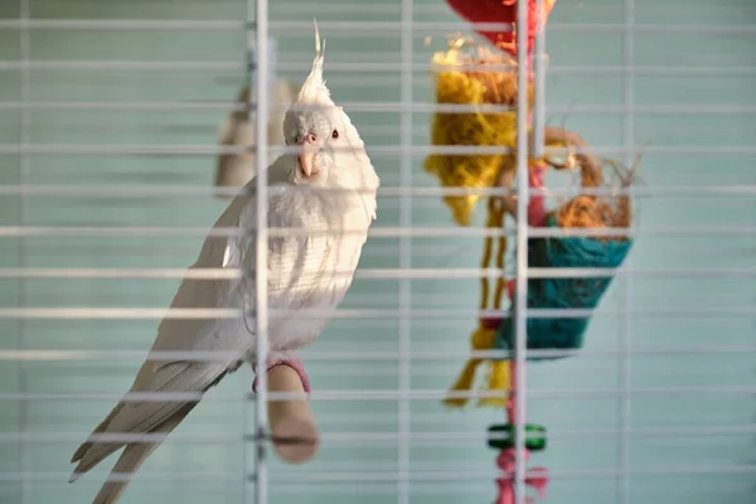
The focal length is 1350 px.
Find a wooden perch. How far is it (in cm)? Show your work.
Position in the image: (291, 417)
Edges: (280, 366), (300, 463)
Span in pixels = √((300 - 280)² + (463 - 366)²) = 99 px
Physical span ≈ 4.7 cm
Distance = focal length · physical span / span in pixels = 1350 · 4.7 / 99 = 64.1 cm
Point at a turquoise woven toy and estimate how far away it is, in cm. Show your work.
Position in the image: (563, 290)
Edges: (528, 358), (594, 238)
Span in pixels = √((594 - 528)² + (358 - 238)²) = 137 px
Physical span ≈ 7.6 cm
Distance = focal length · physical span / span in pixels = 1350 · 7.6 / 137 = 74.9 cm
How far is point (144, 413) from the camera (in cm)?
70.7
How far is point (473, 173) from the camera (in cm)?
76.2
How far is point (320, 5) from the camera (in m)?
0.975
